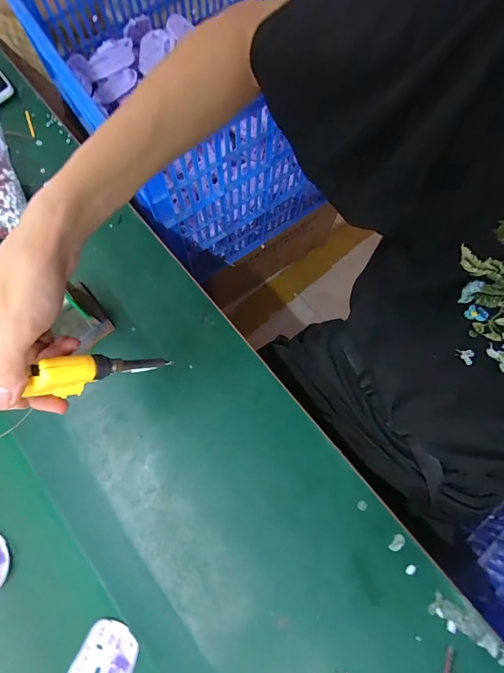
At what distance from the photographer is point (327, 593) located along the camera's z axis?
0.35 m

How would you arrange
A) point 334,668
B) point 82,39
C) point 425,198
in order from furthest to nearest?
point 82,39 → point 334,668 → point 425,198

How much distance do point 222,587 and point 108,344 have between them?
0.32 m

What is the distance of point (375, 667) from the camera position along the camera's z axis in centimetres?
33.2

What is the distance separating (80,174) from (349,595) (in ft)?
1.54

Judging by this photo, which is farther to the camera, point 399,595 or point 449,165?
point 399,595

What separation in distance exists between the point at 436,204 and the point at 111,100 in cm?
62.8

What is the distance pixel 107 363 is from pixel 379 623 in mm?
391

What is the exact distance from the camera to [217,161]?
0.53 metres

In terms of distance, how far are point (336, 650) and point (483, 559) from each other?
0.35 m

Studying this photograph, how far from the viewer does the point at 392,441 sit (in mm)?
426

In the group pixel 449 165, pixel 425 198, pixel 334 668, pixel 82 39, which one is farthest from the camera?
pixel 82 39

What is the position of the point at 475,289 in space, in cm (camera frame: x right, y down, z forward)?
(14.3, -2.7, 23.3)

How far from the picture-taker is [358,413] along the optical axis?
445mm

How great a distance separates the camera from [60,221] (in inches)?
8.34

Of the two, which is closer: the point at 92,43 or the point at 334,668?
the point at 334,668

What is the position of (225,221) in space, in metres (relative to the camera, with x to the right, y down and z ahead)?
(-0.061, -0.221, 0.681)

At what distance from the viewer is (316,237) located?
46.00 inches

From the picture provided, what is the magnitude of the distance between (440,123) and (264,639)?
0.47 meters

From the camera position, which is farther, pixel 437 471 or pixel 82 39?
pixel 82 39

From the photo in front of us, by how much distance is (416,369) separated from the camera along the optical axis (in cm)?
35.5

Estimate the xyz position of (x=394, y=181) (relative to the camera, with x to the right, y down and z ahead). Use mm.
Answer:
(93, -101, 241)

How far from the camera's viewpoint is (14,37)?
2.078ft
